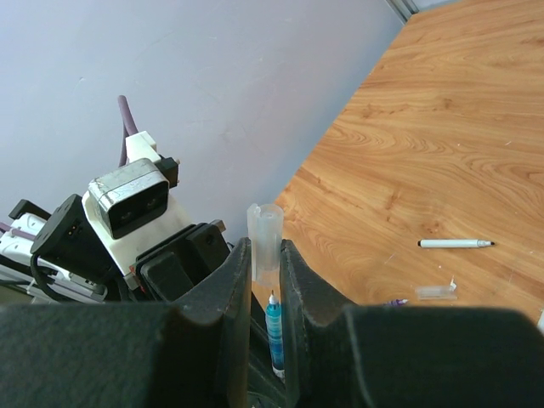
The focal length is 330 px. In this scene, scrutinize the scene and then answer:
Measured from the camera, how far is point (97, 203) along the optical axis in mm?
193

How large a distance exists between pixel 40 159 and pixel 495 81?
32.50 inches

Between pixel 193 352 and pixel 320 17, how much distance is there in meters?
0.848

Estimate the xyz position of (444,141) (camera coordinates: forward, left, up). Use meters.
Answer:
(0.481, -0.256, 0.088)

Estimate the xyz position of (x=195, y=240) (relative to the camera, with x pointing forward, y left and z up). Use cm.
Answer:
(22.2, 5.0, -2.6)

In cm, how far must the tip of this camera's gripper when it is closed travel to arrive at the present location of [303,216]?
51.7

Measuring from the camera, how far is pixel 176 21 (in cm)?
67.0

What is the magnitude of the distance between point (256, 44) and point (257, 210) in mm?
693

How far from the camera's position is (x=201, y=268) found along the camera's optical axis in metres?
0.228

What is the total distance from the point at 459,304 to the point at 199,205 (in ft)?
1.979

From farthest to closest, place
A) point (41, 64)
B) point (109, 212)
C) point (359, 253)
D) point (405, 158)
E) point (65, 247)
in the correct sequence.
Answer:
point (41, 64) → point (405, 158) → point (359, 253) → point (65, 247) → point (109, 212)

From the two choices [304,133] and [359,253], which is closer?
[359,253]

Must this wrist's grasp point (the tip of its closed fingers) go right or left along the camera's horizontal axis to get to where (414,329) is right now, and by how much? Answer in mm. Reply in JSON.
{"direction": "right", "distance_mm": 21}

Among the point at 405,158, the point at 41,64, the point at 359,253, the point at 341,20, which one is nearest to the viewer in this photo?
the point at 359,253

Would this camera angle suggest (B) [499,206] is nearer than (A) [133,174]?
No

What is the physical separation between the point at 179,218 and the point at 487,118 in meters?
0.432

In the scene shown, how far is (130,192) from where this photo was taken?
0.191 metres

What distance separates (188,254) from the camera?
0.227 metres

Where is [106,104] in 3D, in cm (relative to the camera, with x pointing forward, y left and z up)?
(68.0, 33.7, 20.1)

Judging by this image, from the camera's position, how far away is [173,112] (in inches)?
28.49

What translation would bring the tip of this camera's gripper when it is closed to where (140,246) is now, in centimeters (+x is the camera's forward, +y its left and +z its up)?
(7.3, 8.1, -1.0)

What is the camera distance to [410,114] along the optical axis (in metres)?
0.573

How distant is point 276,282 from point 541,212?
325mm

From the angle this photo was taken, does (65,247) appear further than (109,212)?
Yes

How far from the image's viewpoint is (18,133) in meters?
0.648

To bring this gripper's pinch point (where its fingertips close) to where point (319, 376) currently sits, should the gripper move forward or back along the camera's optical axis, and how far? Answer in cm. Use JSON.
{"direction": "back", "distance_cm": 9.1}

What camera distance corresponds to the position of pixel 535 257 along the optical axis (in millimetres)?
312
